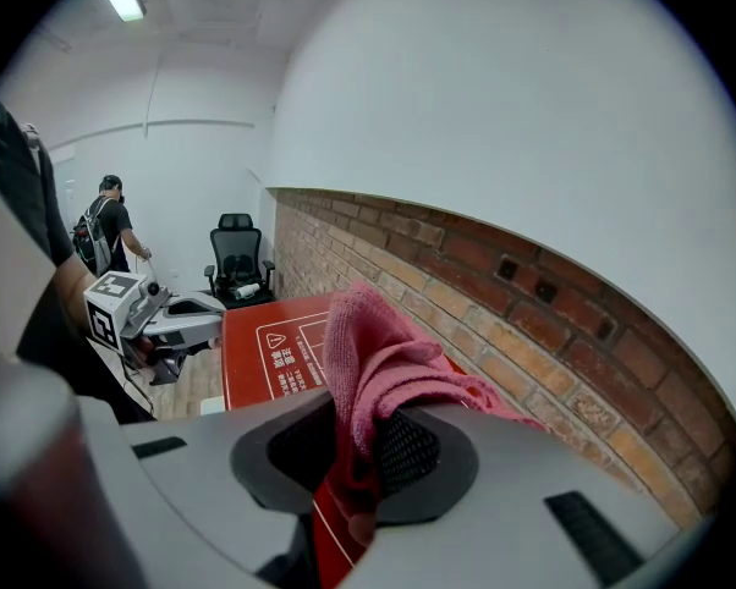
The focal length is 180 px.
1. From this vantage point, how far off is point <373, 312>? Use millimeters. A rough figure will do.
around 100 mm
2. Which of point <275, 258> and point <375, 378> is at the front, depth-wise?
point <375, 378>
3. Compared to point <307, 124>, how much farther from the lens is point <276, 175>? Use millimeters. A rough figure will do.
around 532 mm
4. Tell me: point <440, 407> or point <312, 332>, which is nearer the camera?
point <440, 407>
